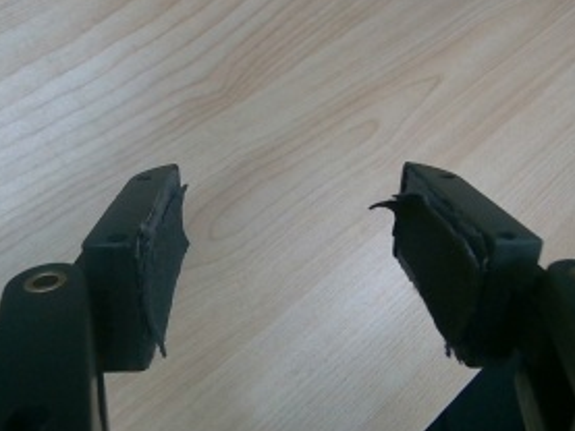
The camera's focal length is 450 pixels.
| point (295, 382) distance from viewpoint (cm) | 20.0 |
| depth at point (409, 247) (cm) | 10.5 |
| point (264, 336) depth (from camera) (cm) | 19.9 |
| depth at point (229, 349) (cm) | 19.4 |
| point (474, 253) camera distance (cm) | 8.1 |
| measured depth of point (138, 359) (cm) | 8.1 |
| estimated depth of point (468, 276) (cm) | 8.2 |
